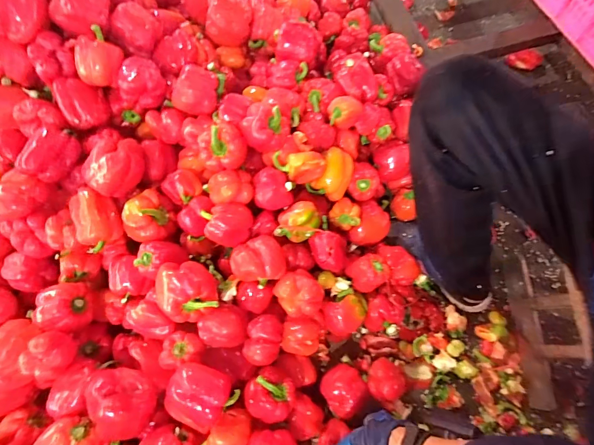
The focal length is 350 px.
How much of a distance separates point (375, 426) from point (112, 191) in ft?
1.86

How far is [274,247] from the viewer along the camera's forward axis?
0.58 meters

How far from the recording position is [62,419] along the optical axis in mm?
542

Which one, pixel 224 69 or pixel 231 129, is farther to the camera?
pixel 224 69

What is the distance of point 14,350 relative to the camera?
574 millimetres

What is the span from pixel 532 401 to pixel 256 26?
89.0cm

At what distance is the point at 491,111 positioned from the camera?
1.323 ft

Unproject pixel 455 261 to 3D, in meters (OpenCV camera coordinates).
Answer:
(0.275, 0.068, 0.602)

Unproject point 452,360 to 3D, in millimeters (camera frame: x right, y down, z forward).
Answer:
(281, 250, 627)

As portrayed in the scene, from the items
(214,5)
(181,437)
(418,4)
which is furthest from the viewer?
(418,4)

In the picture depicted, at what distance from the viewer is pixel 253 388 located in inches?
21.44

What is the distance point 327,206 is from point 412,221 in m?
0.20

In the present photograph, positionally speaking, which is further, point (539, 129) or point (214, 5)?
point (214, 5)

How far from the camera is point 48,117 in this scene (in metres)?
0.65

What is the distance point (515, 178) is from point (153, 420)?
0.64 metres

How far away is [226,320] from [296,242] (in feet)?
0.58

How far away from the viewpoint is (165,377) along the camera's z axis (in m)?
0.58

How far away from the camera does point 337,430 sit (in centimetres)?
56.7

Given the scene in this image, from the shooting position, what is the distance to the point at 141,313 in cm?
57.3

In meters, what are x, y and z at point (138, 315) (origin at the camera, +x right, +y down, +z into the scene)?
(-0.262, 0.154, 0.572)

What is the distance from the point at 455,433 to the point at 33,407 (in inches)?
27.65

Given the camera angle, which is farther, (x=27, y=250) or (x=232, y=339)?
(x=27, y=250)

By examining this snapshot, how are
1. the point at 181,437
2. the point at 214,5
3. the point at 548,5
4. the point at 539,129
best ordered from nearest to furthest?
the point at 539,129
the point at 181,437
the point at 214,5
the point at 548,5
